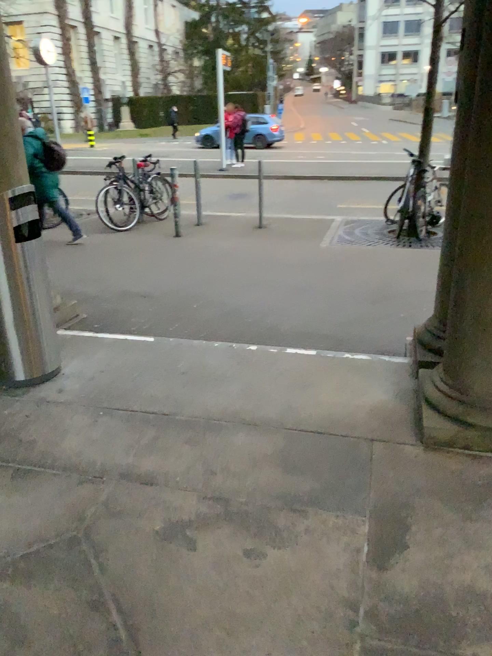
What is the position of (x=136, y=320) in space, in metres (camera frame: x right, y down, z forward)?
(-0.87, 0.00, 4.35)

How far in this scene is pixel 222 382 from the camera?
9.91ft

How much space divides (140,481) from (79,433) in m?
0.51

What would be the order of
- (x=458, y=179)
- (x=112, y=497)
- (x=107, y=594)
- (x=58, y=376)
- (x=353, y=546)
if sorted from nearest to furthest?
(x=107, y=594)
(x=353, y=546)
(x=112, y=497)
(x=458, y=179)
(x=58, y=376)

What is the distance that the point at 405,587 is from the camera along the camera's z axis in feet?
5.49

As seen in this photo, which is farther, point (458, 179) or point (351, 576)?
point (458, 179)

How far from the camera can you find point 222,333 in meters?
4.10

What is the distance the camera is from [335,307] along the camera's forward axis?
461cm

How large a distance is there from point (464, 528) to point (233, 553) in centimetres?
81

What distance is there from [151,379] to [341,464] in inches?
49.1

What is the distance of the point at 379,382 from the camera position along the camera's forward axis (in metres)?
2.96

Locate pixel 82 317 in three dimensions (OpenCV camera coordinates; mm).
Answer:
(-1299, -24, 4336)

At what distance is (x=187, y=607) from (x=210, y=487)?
0.56 meters

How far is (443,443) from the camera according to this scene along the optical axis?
234 cm

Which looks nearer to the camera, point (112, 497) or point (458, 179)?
point (112, 497)

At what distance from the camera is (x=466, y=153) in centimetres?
254

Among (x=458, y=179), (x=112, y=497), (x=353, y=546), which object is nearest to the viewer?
(x=353, y=546)

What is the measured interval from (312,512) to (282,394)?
0.92 m

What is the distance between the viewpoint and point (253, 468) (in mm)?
2254

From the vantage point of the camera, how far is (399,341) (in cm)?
389

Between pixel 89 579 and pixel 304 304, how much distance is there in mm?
3280

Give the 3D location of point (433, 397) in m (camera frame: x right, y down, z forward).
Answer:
(0.84, 0.34, 2.43)
